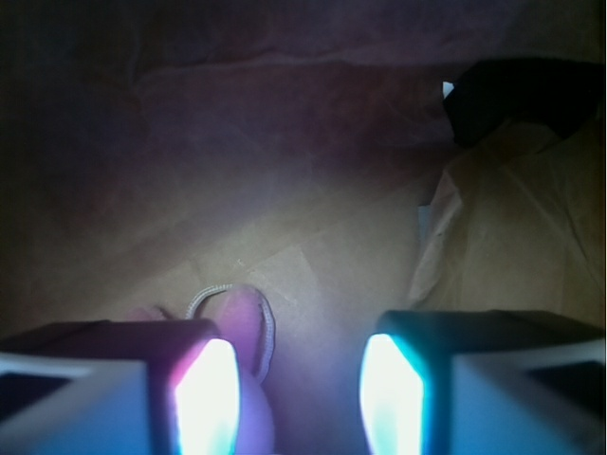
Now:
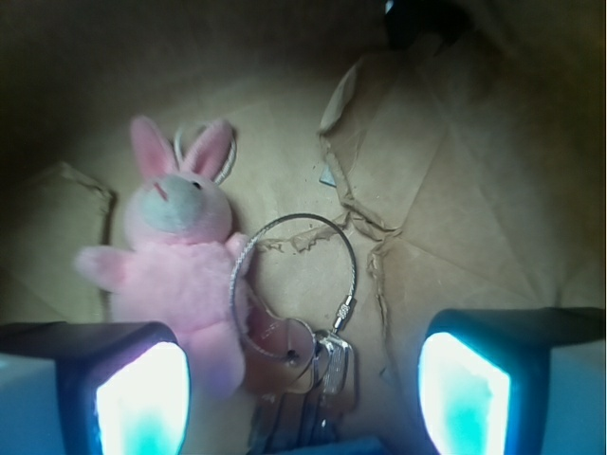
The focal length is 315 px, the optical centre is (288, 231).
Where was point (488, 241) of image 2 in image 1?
out of view
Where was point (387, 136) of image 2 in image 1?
[491, 280]
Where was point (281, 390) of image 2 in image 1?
out of view
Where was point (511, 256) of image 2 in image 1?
out of view
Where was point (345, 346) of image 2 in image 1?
out of view
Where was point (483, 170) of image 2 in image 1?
out of view
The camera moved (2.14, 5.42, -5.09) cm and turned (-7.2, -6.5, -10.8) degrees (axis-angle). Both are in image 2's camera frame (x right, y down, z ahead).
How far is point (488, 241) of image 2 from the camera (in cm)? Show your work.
In image 1: out of view, so can't triangulate
Depth by eye ≈ 11.7 cm
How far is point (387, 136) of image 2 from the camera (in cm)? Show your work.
In image 1: (491, 280)
Lens distortion: too large to triangulate
Depth by eye ≈ 13.0 cm
